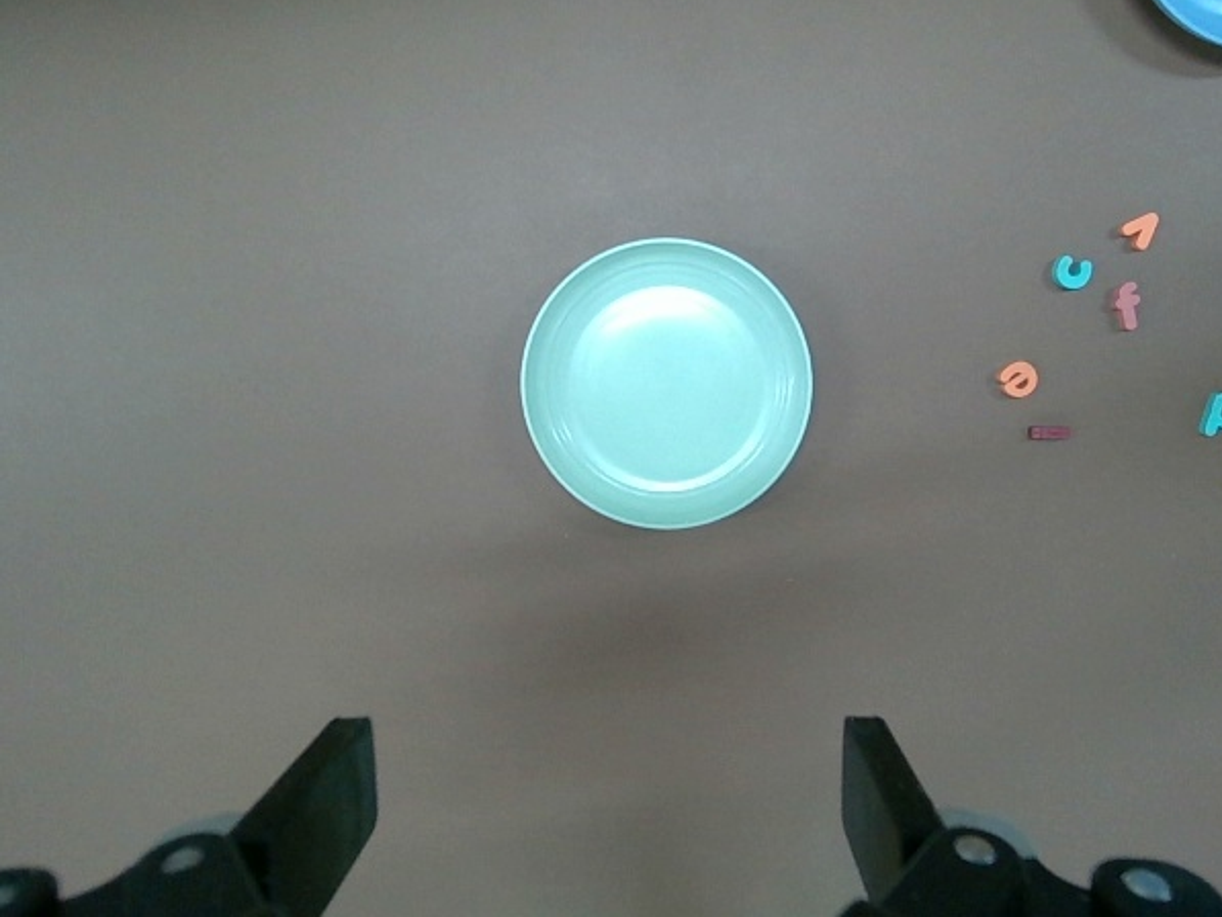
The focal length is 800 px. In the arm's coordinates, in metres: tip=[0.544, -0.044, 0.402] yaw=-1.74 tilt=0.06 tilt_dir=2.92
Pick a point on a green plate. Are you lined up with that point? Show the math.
Green plate: pixel (666, 355)
Where the gripper would land: (649, 436)
Error right in the picture ≈ 0.014 m
Error up in the picture ≈ 0.057 m
Picture right, in the arm's axes = (cos(yaw), sin(yaw)) = (cos(-1.74), sin(-1.74)) = (-0.168, -0.986)
Picture up, in the arm's axes = (-sin(yaw), cos(yaw)) = (0.986, -0.168)
Move = error right × picture right + error up × picture up = 0.014 × (-0.168, -0.986) + 0.057 × (0.986, -0.168) = (0.054, -0.023) m
New position = tip + move = (0.544, -0.044) + (0.054, -0.023) = (0.598, -0.067) m
Length of the move = √(0.054² + (-0.023)²) = 0.059 m
Lined up (within 0.02 m)? 0.059 ≥ 0.02, so no
